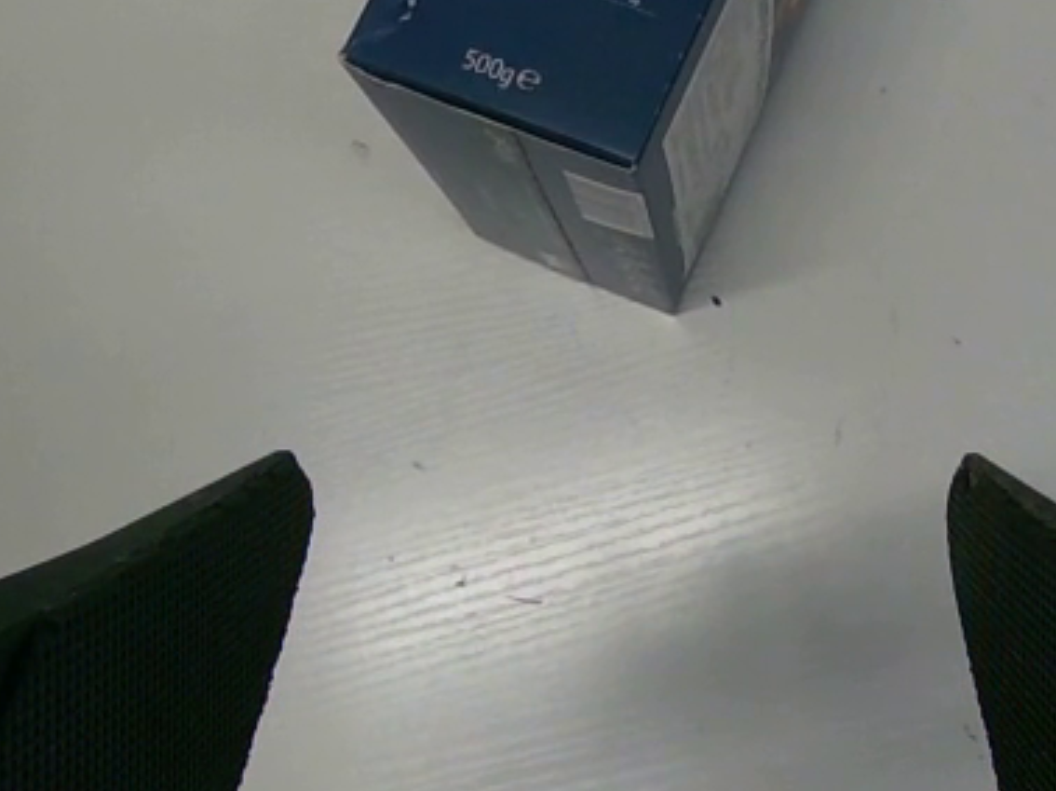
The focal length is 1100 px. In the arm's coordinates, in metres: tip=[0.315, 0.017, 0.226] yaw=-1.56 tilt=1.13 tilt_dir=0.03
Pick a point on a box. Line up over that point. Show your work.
Box: pixel (588, 4)
Where the gripper would land: (685, 558)
Gap right in the image: about -0.016 m
Gap up in the image: about 0.116 m
Image right, in the arm's axes = (cos(yaw), sin(yaw)) = (cos(-1.56), sin(-1.56)) = (0.011, -1.000)
Image up, in the arm's axes = (-sin(yaw), cos(yaw)) = (1.000, 0.011)
Move = gap right * image right + gap up * image up = -0.016 * (0.011, -1.000) + 0.116 * (1.000, 0.011) = (0.116, 0.017) m
Target = tip + move = (0.315, 0.017) + (0.116, 0.017) = (0.431, 0.034) m
Distance to move = sqrt(0.116^2 + 0.017^2) = 0.117 m
Lined up to begin with (within 0.02 m)? 0.117 >= 0.02, so no
